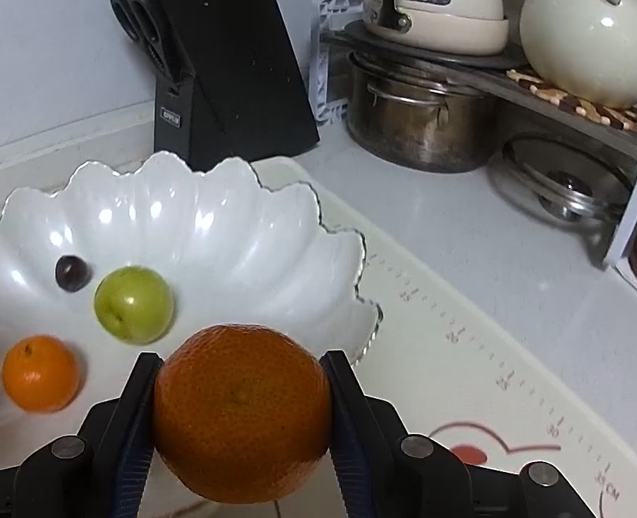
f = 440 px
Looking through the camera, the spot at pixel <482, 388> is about 0.27 meters away.
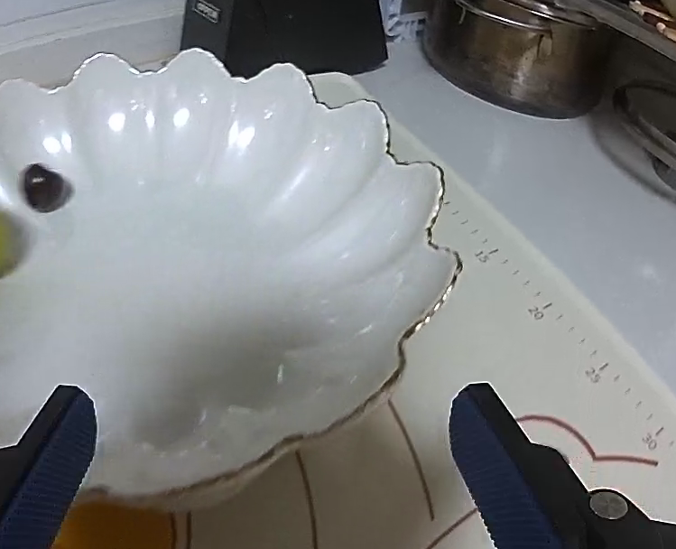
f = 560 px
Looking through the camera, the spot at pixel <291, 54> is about 0.42 meters away.
